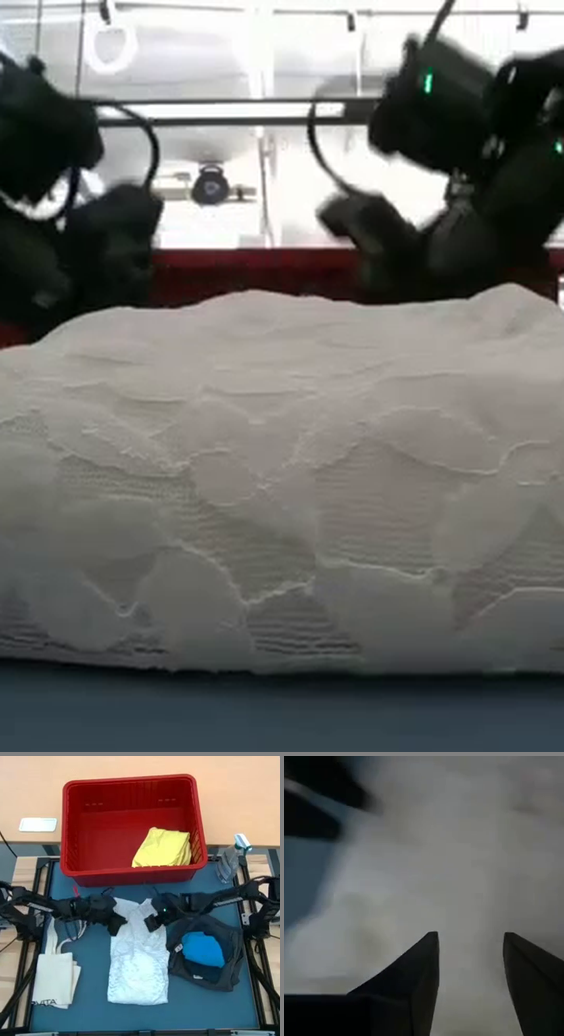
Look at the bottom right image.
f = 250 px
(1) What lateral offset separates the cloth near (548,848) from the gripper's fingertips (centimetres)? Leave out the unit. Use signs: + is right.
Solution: +4.8
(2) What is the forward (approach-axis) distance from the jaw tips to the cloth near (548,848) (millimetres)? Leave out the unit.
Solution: 50
